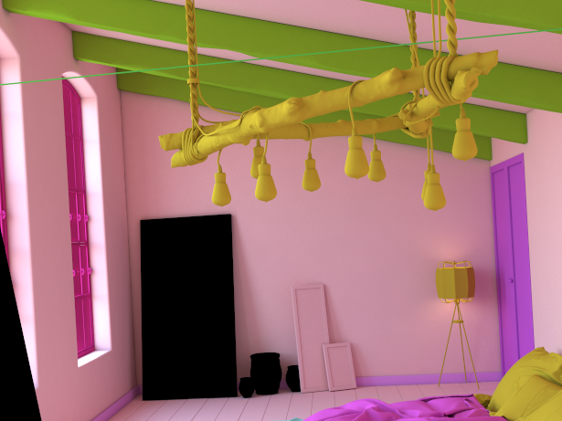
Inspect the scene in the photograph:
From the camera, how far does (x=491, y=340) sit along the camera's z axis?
9.83 m

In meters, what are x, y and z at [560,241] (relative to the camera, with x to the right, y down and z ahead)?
(2.39, 0.27, 7.08)

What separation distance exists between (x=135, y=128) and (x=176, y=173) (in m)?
0.78

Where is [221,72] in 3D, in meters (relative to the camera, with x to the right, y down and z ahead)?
(-0.60, -1.39, 8.24)

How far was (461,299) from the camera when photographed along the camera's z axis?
376 inches

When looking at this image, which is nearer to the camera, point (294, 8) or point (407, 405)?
point (294, 8)

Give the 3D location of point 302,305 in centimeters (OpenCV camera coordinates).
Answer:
(26, 115, 983)

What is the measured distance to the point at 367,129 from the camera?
14.8 ft

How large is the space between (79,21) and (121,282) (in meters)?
4.01

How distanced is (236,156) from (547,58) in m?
4.85

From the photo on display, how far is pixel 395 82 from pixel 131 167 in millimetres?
7289

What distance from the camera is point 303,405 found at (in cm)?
893

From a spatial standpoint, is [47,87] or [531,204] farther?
[531,204]

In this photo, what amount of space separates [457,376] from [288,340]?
81.9 inches

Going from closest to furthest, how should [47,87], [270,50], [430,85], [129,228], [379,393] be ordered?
1. [430,85]
2. [270,50]
3. [47,87]
4. [379,393]
5. [129,228]

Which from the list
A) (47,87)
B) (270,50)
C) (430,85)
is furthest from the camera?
(47,87)

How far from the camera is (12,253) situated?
6.79 metres

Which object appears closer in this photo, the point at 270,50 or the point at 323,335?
the point at 270,50

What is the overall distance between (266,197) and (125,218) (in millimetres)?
6617

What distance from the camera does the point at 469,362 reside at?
9843mm

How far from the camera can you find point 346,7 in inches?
221

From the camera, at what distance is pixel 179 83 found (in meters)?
10.0

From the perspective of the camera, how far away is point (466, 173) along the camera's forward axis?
9922 millimetres
